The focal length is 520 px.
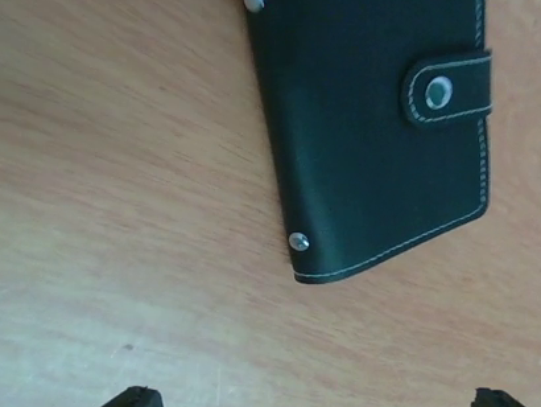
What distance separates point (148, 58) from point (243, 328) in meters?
0.09

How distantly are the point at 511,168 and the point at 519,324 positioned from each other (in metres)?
0.09

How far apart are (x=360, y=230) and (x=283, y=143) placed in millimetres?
39

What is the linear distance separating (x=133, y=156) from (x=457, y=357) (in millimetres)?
173

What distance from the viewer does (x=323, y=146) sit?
0.16m

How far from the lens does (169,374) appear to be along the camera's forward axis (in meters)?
0.17

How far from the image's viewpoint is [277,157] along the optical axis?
0.16 m

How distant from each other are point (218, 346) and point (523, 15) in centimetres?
16.9

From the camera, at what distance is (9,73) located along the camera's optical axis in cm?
13.4

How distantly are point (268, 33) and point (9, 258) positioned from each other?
93 millimetres

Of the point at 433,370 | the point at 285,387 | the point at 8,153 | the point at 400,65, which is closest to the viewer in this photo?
the point at 8,153

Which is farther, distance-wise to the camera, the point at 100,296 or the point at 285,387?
the point at 285,387

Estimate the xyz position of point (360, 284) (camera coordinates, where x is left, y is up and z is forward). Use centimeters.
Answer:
(-3.5, -3.2, 19.7)

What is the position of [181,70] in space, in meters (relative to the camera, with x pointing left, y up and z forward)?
(0.025, 0.037, 0.150)

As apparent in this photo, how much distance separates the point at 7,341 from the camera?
0.15 meters

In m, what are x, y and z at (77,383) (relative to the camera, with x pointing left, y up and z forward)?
(0.059, -0.056, 0.161)

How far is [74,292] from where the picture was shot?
0.15m

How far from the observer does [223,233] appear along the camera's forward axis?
168 mm

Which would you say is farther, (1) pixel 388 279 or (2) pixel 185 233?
(1) pixel 388 279

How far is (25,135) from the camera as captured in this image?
5.45 inches

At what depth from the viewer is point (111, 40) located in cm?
14.1

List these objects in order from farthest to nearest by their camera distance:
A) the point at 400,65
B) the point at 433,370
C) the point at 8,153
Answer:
the point at 433,370 > the point at 400,65 > the point at 8,153

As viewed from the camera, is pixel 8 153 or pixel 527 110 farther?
pixel 527 110
